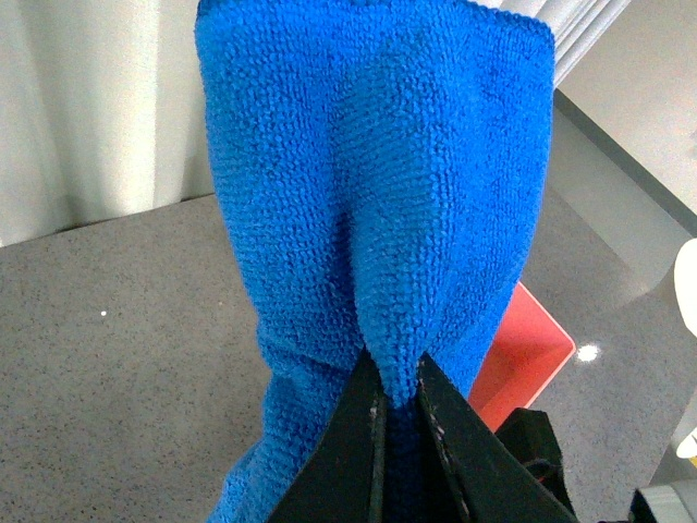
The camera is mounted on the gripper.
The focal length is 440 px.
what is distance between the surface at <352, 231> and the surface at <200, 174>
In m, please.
It's about 0.540 m.
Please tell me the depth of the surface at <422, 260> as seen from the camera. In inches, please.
3.4 in from the camera.
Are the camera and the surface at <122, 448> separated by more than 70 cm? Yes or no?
No
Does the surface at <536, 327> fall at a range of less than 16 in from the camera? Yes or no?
No
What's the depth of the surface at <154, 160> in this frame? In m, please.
Depth: 0.476 m.
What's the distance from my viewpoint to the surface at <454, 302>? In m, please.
Around 0.102 m.
